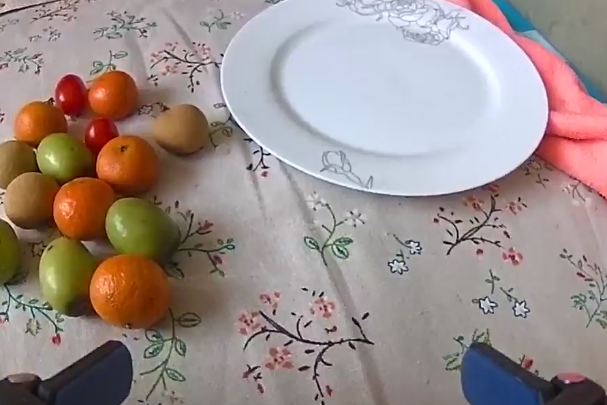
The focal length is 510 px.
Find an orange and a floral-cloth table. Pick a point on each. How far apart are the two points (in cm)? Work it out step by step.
Orange: pixel (130, 291), depth ≈ 18.8 cm
Floral-cloth table: pixel (372, 260), depth ≈ 23.5 cm
Offset across the image ≈ 10.0 cm
Depth offset = 23.5 - 18.8 = 4.7 cm
Total distance = √(offset across the image² + depth offset²) = √(10.0² + 4.7²) = 11.0 cm
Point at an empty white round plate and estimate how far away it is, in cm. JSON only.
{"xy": [385, 172], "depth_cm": 25.2}
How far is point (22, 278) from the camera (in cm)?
21.8
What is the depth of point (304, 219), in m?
0.25
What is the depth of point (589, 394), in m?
0.08
